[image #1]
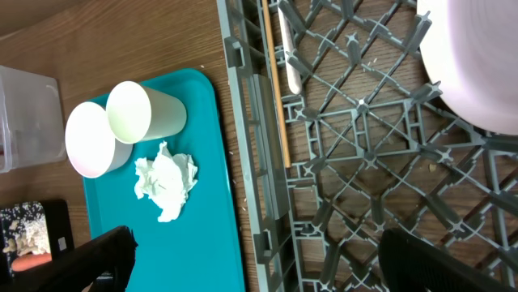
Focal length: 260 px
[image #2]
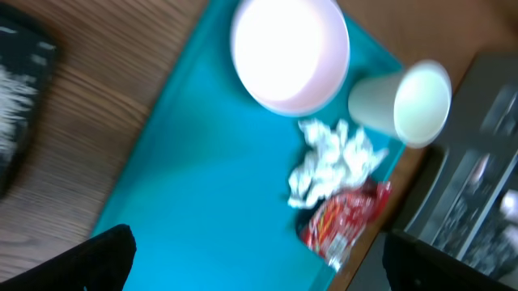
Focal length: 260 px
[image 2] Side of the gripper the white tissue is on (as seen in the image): right
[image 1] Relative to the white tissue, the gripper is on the right.
